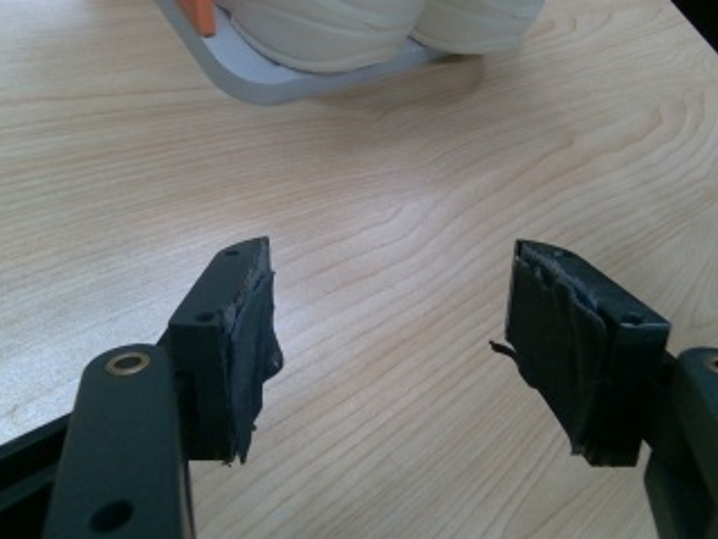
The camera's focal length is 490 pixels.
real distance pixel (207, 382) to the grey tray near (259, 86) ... 6.6 in
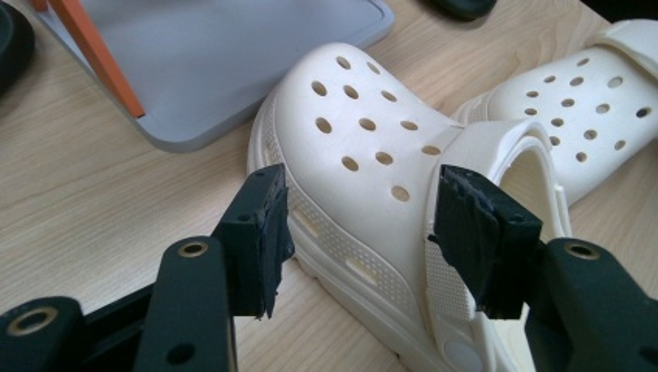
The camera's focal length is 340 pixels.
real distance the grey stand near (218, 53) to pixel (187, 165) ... 3.6 in
